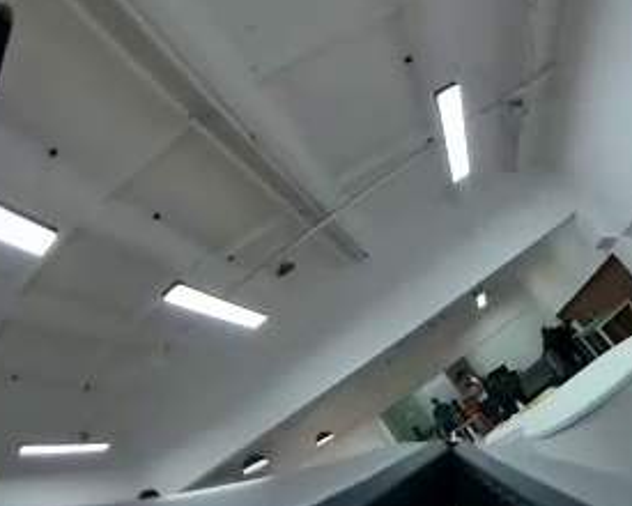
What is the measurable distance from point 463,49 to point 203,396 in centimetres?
491.9

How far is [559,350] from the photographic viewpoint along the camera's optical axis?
3675 millimetres

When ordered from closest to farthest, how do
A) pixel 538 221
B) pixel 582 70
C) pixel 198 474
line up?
pixel 582 70 < pixel 538 221 < pixel 198 474

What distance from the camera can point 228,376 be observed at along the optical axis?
4619mm

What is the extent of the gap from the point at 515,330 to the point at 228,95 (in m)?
4.830

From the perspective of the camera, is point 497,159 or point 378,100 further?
point 497,159

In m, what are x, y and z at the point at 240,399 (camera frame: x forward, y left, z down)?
(4.433, 1.033, 1.807)

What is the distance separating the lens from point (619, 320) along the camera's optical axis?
391.3 centimetres

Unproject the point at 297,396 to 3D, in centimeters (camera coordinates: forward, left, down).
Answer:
(415.0, 28.7, 170.4)

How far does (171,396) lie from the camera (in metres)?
4.836

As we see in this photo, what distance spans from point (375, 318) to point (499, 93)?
280.8 cm

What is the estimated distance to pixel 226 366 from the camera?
15.353 feet

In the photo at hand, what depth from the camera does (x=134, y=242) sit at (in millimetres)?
3048

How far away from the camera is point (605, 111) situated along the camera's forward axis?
2162 millimetres

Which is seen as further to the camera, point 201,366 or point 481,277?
point 201,366

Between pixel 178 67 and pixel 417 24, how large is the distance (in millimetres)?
1573

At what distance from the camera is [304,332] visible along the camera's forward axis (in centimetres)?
437.4

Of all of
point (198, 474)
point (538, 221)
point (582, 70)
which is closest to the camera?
point (582, 70)

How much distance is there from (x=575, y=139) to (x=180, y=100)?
3440 mm

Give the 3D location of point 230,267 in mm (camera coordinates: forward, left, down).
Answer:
(3785, 879, 148)

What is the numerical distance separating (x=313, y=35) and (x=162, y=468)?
17.503 feet

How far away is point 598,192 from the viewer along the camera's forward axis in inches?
111.32

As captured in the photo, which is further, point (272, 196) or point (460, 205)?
point (460, 205)
